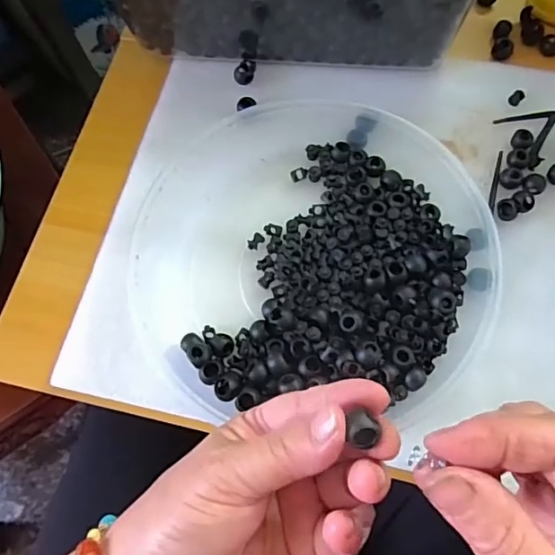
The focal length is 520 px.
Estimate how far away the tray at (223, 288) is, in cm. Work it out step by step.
Opposite edges: (128, 259), (501, 259)
True size ≈ 25.7 cm
Size in pixels = 501 - 128 = 373 px
Distance = focal length × true size / size in pixels = 520 × 25.7 / 373 = 35.8 cm
